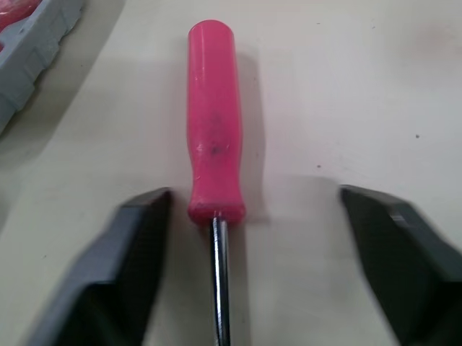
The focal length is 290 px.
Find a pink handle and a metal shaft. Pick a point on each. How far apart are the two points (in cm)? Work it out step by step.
Pink handle: pixel (214, 122), depth ≈ 9.7 cm
Metal shaft: pixel (220, 289), depth ≈ 7.9 cm
Gap in the image plane ≈ 5.0 cm
Depth gap = 9.7 - 7.9 = 1.8 cm
Straight-line distance = √(gap in the image plane² + depth gap²) = √(5.0² + 1.8²) = 5.3 cm
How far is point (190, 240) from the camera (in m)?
0.095
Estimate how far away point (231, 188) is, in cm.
8.9
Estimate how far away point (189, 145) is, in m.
0.098
